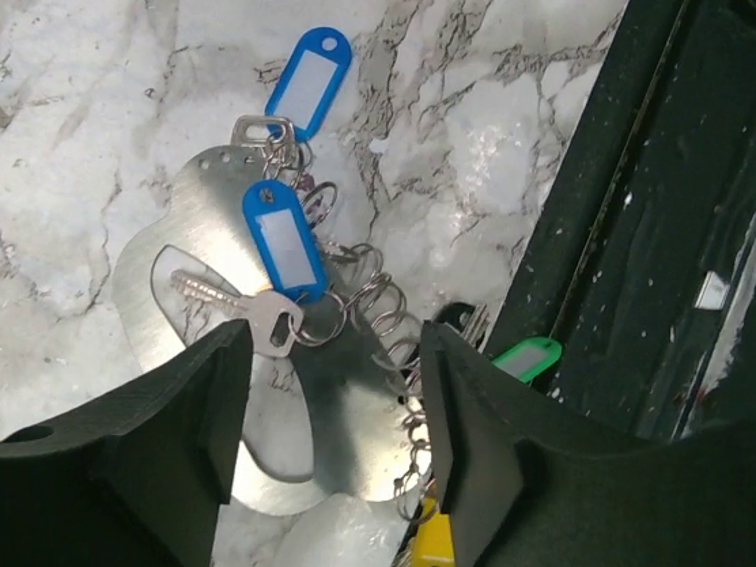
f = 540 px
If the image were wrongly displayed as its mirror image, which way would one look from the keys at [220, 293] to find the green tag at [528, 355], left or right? Left
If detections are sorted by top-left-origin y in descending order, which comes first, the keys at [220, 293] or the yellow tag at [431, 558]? The yellow tag
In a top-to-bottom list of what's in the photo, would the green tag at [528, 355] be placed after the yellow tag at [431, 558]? No
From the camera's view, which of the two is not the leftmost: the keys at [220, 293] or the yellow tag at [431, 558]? The yellow tag
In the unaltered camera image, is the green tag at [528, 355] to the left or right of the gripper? Right
